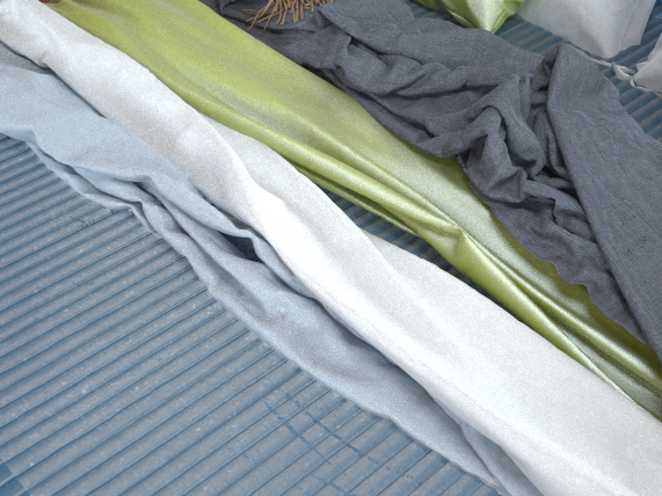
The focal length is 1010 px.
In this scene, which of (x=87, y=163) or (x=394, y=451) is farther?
(x=87, y=163)

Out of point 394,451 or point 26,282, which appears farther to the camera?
point 26,282

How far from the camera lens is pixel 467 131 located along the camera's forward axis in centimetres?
166

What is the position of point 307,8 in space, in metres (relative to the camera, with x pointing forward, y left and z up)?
(2.10, 0.05, 0.51)

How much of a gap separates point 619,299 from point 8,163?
1.05 m

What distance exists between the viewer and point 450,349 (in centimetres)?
148

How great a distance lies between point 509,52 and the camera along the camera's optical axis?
1.95m

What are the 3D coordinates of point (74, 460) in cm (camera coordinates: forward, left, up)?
(135, 34, -28)

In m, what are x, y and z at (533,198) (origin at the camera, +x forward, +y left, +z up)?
(1.65, -0.33, 0.08)

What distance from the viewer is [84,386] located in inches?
56.4

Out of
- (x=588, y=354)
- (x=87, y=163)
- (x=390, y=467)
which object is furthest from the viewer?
(x=87, y=163)

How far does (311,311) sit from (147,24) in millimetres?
784

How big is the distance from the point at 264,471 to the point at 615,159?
0.78 m

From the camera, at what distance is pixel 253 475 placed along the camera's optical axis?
1.35m

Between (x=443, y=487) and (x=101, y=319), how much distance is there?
1.82 feet

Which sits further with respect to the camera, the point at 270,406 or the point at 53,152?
the point at 53,152

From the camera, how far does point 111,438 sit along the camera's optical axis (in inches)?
54.2

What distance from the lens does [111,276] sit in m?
1.59

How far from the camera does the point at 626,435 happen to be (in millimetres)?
1388

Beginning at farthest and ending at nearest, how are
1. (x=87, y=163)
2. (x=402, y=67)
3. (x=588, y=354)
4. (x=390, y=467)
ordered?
(x=402, y=67) → (x=87, y=163) → (x=588, y=354) → (x=390, y=467)

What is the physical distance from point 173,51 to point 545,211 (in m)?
0.79

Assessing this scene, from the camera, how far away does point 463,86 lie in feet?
5.98

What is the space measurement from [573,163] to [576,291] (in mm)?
215
